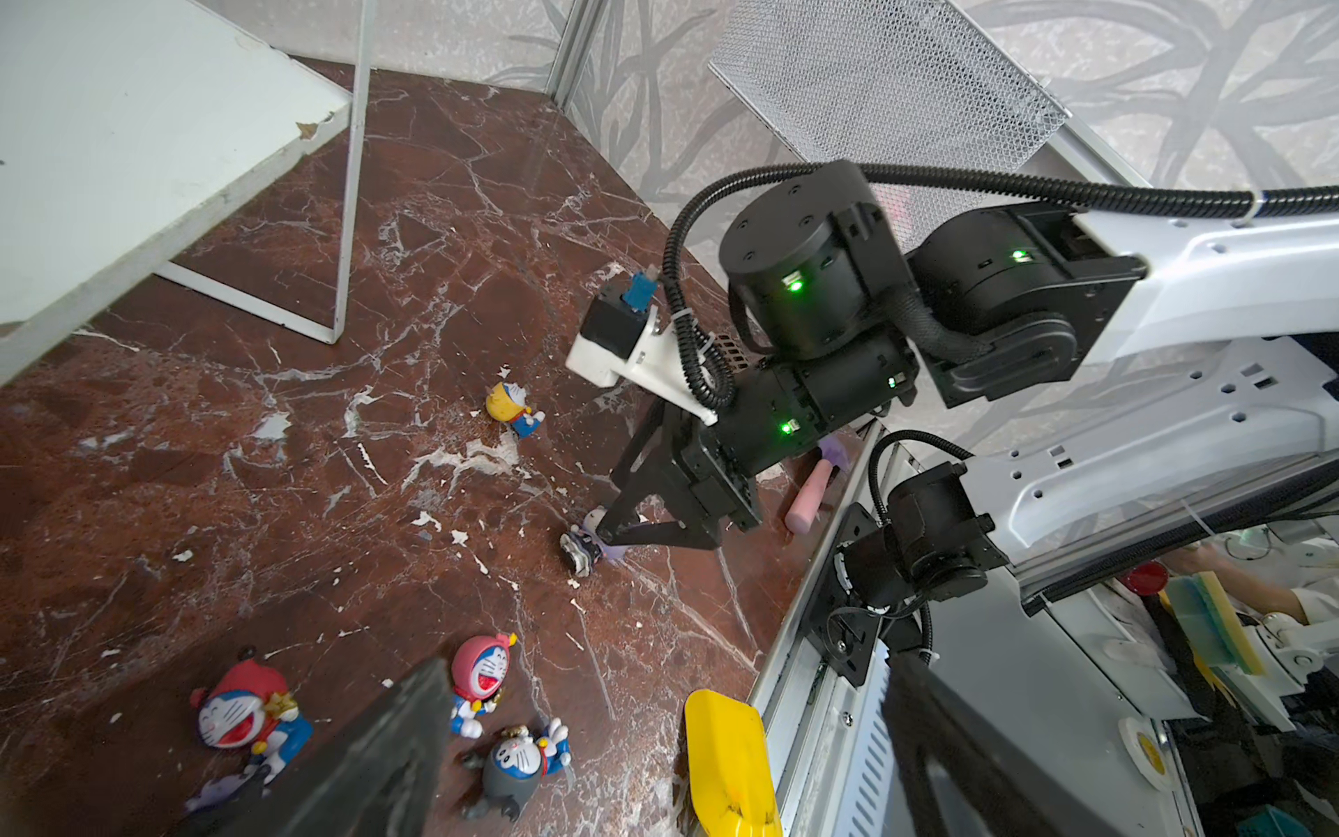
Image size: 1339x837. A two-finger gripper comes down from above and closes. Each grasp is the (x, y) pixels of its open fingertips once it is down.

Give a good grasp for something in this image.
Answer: [[510, 451], [528, 391]]

